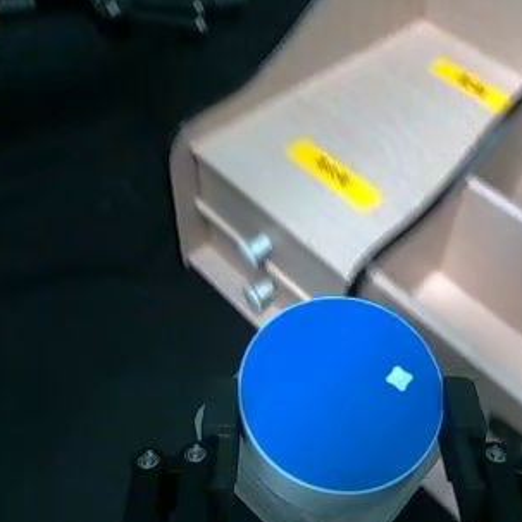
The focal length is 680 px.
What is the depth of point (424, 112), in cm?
34.1
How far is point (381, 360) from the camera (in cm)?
15.7
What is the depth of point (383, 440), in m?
0.146
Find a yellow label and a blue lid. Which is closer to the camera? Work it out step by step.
Yellow label: at (338, 176), depth ~ 30.6 cm
Blue lid: at (338, 379), depth ~ 15.4 cm
Depths: 15.4 < 30.6
Closer: blue lid
